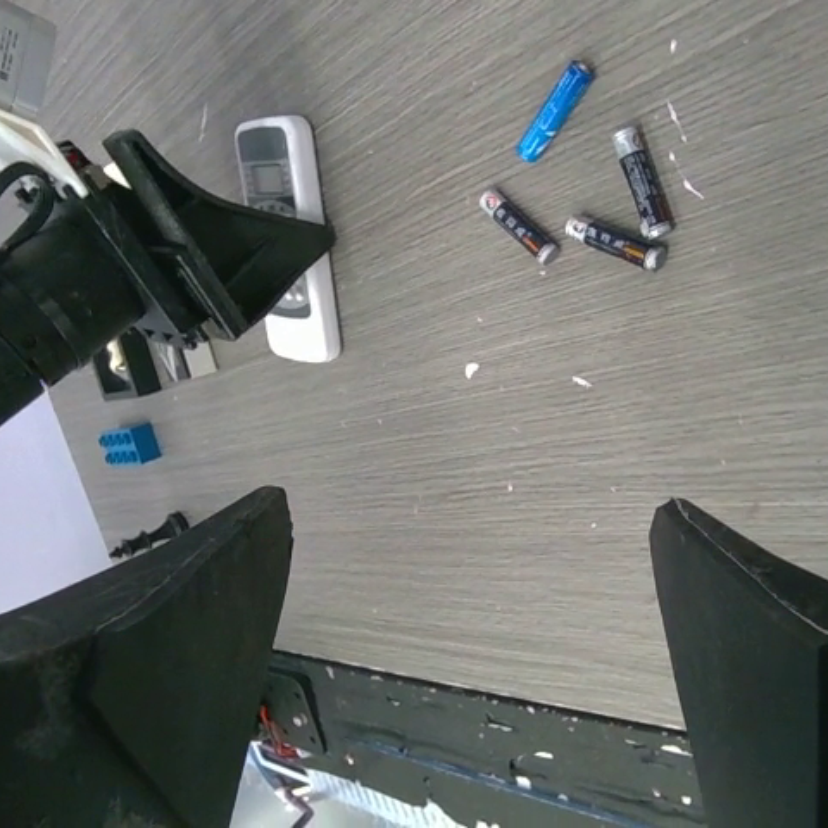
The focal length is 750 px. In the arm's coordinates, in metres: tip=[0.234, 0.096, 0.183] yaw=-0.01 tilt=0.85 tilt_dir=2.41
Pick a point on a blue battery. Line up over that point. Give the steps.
Blue battery: pixel (575, 78)
Spot straight below the gripper: (782, 338)
Offset right in the picture ≈ -0.087 m
Offset up in the picture ≈ 0.089 m
Picture right, in the arm's axes = (cos(yaw), sin(yaw)) = (cos(-0.01), sin(-0.01)) = (1.000, -0.010)
Picture up, in the arm's axes = (-sin(yaw), cos(yaw)) = (0.010, 1.000)
Move = offset right × picture right + offset up × picture up = -0.087 × (1.000, -0.010) + 0.089 × (0.010, 1.000) = (-0.086, 0.090) m
New position = tip + move = (0.234, 0.096) + (-0.086, 0.090) = (0.148, 0.186) m
Length of the move = √((-0.086)² + 0.090²) = 0.124 m
Lined up before the move (within 0.02 m)? 0.124 ≥ 0.02, so no
